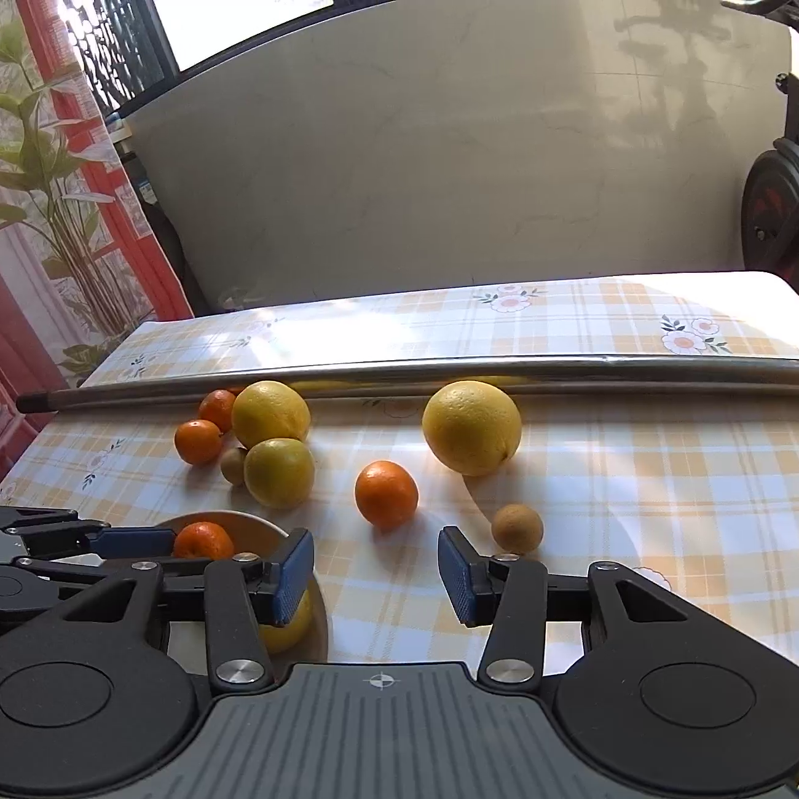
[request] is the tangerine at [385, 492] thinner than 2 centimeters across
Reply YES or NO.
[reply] NO.
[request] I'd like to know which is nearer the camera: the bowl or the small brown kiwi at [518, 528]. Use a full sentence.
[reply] Measured from the camera, the closer of the bowl and the small brown kiwi at [518, 528] is the small brown kiwi.
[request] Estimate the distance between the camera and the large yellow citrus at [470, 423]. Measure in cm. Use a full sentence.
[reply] Seen from the camera, the large yellow citrus at [470, 423] lies at a depth of 25.0 centimeters.
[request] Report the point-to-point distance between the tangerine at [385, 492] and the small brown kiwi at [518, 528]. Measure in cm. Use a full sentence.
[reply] Taking depth into account, the tangerine at [385, 492] and the small brown kiwi at [518, 528] are 7.7 centimeters apart.
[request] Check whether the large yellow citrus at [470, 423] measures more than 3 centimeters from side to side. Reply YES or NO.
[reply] YES.
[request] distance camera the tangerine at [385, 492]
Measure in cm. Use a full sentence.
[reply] The camera's distance to the tangerine at [385, 492] comes out to 25.6 centimeters.
